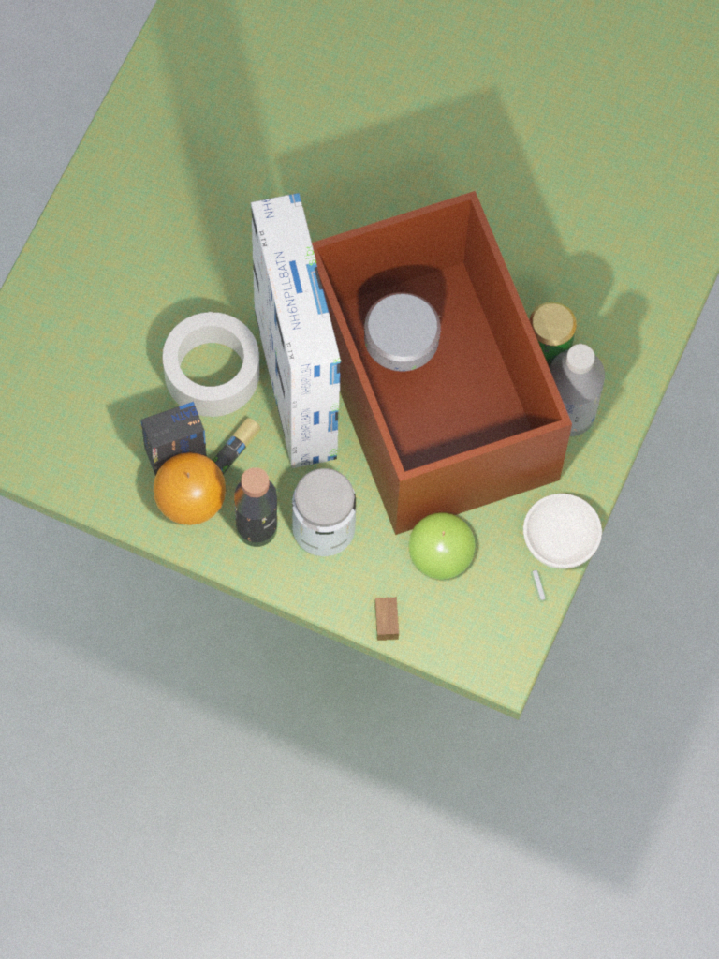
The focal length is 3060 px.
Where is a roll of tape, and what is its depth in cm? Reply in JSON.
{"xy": [205, 333], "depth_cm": 351.7}
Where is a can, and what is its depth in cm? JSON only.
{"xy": [402, 331], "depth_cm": 341.9}
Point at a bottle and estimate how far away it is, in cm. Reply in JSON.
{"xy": [579, 385], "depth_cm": 339.2}
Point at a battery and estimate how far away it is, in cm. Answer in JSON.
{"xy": [236, 445], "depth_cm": 347.4}
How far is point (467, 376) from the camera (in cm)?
353.0
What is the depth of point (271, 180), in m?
3.619
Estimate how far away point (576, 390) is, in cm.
339.7
